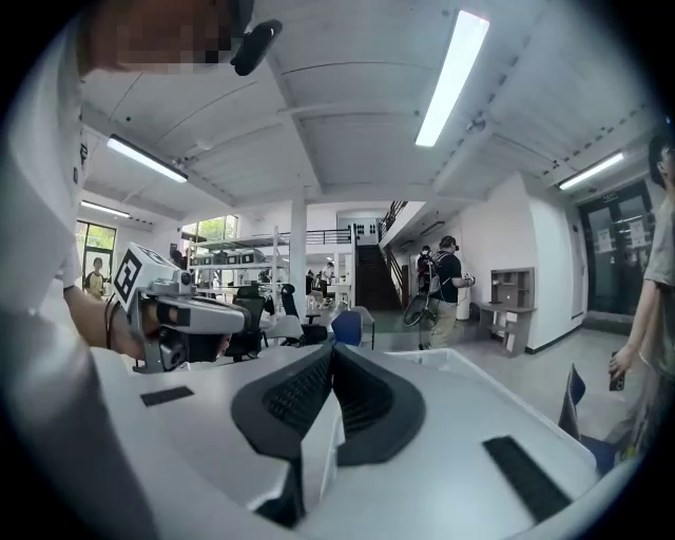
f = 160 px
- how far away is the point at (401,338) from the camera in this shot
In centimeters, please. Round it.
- 247 cm
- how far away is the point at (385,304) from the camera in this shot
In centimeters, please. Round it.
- 451 cm
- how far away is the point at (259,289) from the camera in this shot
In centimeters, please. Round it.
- 214 cm
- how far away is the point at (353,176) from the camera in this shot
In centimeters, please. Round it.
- 245 cm
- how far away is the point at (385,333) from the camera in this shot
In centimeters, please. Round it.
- 254 cm
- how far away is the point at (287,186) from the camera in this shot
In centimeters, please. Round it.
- 265 cm
